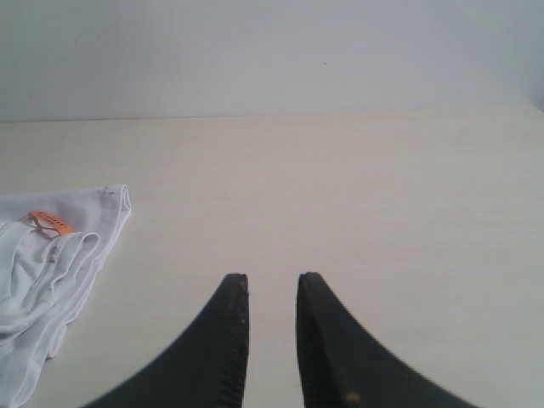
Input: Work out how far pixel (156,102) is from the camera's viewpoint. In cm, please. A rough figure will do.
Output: 66 cm
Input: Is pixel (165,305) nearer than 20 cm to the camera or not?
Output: no
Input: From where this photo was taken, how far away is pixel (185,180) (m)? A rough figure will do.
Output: 0.51 m
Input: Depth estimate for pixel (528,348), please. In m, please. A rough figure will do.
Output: 0.31 m
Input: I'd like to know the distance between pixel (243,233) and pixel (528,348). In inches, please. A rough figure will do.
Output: 10 in
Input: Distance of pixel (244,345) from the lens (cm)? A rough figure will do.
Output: 10 cm
